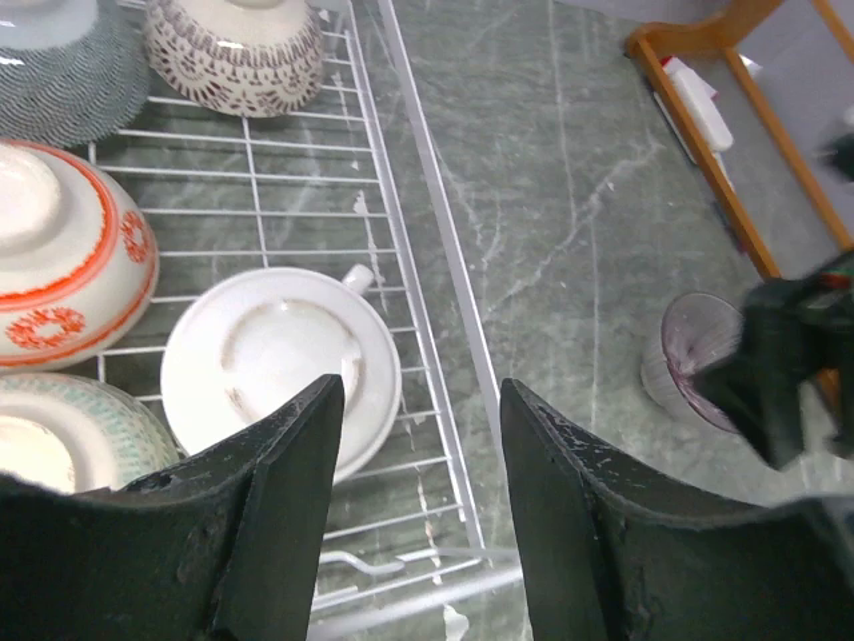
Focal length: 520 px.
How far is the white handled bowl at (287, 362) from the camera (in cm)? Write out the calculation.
Physical size ≈ 10.6 cm
Edges: (160, 378), (400, 374)
Apparent size = √((400 − 160)² + (378 − 374)²) = 240 px
Distance = focal length × physical size / apparent size = 520 × 10.6 / 240 = 23.0 cm
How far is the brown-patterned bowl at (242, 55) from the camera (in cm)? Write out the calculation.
Physical size ≈ 10.3 cm
Edges: (150, 59), (322, 59)
Apparent size = 322 − 150 = 172 px
Distance = focal length × physical size / apparent size = 520 × 10.3 / 172 = 31.1 cm
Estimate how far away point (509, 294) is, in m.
0.413
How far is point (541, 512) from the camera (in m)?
0.093
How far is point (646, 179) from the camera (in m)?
0.536
